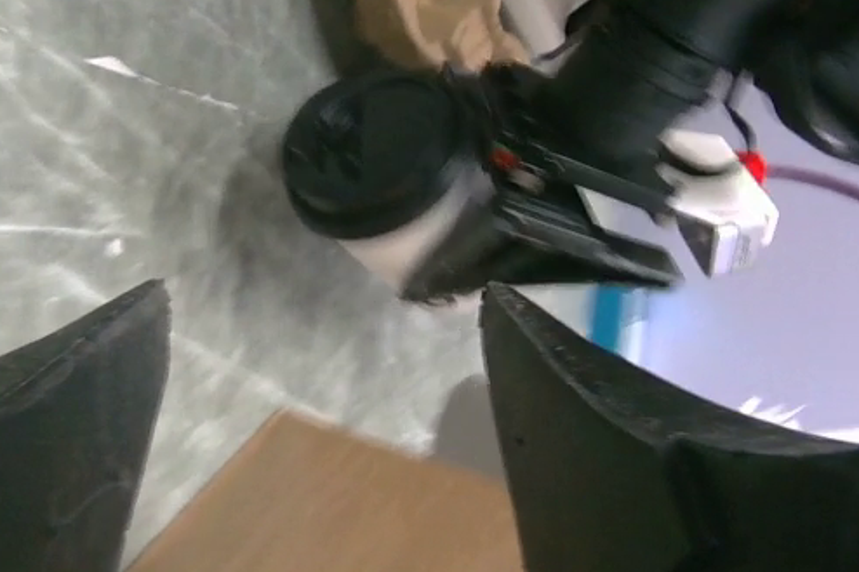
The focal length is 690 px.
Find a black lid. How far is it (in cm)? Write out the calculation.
Position in the image: (376, 146)
Opposite edges: (283, 176), (464, 133)
Apparent size = sqrt((464 - 283)^2 + (176 - 133)^2) = 186 px
Physical size: about 8.4 cm
Distance from the camera = focal length * physical size / apparent size = 690 * 8.4 / 186 = 31.2 cm
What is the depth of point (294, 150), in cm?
31.8
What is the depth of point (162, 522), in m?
0.364
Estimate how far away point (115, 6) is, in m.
0.326
